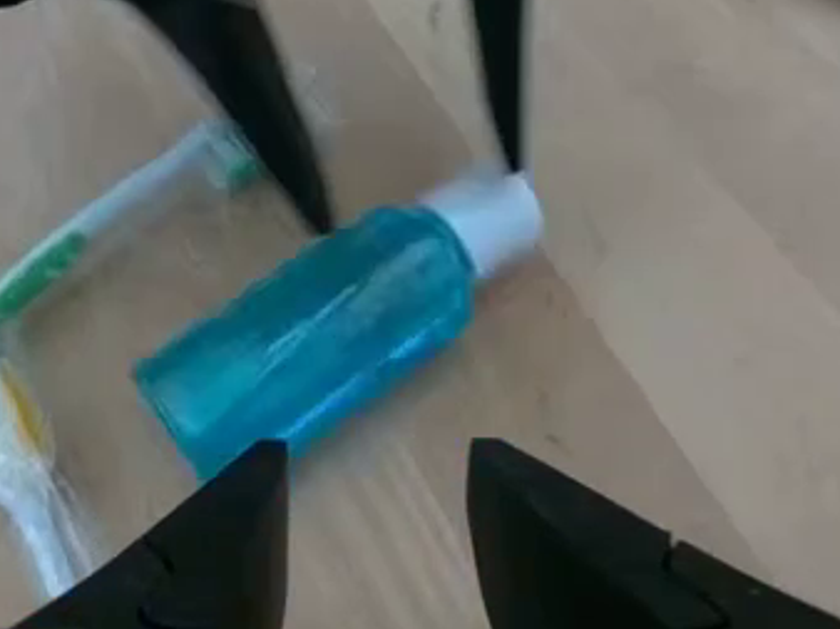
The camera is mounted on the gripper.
Prompt: What would it take, sideways and vertically, for the arm to point at the white cap at <485, 205>?
1) 1.1 in left, 0.8 in down
2) 1.1 in left, 0.8 in up
3) 1.1 in right, 0.8 in down
4) 1.1 in right, 0.8 in up
Response: 4)

Prompt: Along the gripper's forward direction, how far do the fingertips have left to the white cap at <485, 205>?
1) 3.0 in
2) 1.6 in
3) 0.8 in
4) 0.4 in
Response: 1)

